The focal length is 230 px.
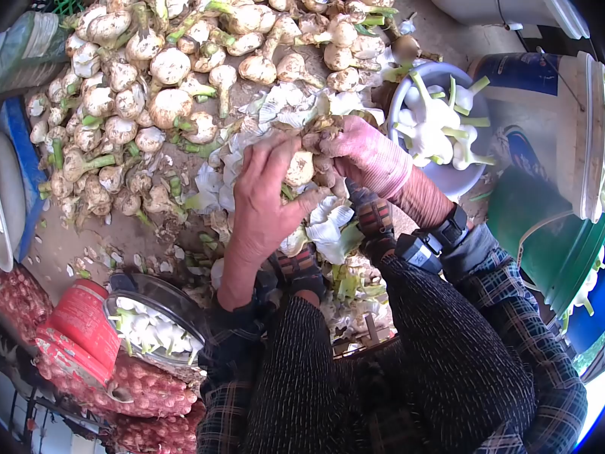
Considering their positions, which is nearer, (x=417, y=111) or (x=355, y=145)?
(x=355, y=145)

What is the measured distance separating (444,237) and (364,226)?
6.75 inches

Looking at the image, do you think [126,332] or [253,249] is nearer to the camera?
[253,249]

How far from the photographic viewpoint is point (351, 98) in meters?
0.319

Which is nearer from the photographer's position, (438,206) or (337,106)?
(438,206)

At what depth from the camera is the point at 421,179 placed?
21.9cm

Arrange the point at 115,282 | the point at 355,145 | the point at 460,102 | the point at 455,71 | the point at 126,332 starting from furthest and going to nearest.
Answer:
the point at 126,332 > the point at 115,282 > the point at 460,102 > the point at 455,71 > the point at 355,145

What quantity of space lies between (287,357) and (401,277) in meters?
0.150

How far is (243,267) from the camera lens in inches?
9.16

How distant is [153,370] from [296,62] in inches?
41.07

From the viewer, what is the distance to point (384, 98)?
33.5cm

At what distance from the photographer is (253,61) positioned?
0.250 meters

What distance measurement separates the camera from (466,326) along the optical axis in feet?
0.486

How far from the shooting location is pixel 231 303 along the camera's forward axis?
242 millimetres

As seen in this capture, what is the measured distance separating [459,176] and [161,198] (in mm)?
545

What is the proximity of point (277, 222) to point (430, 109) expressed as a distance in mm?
288

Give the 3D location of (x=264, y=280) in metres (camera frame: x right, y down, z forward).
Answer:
(-0.050, 0.071, 0.296)

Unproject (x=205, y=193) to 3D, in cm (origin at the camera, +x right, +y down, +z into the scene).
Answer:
(-14.7, -5.1, 32.9)

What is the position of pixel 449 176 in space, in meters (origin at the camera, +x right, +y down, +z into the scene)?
(0.285, -0.098, 0.375)

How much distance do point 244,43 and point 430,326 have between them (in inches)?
15.77

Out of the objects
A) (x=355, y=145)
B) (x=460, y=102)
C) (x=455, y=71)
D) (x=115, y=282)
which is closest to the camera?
(x=355, y=145)

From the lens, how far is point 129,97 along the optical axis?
0.200m

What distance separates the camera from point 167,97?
227mm
